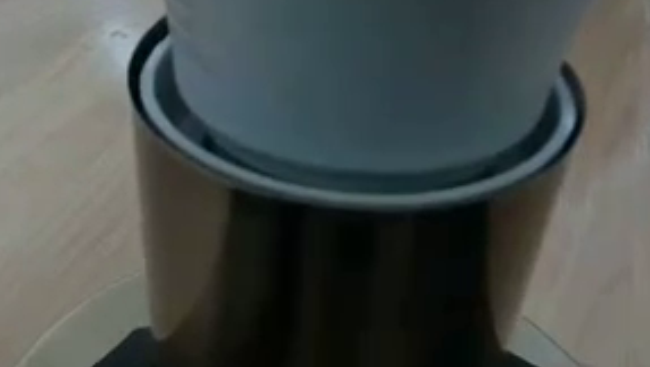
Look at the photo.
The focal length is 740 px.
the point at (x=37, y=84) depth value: 21 cm.
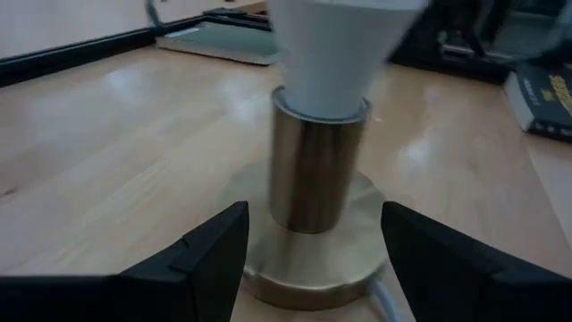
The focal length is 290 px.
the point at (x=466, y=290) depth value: 6 cm.
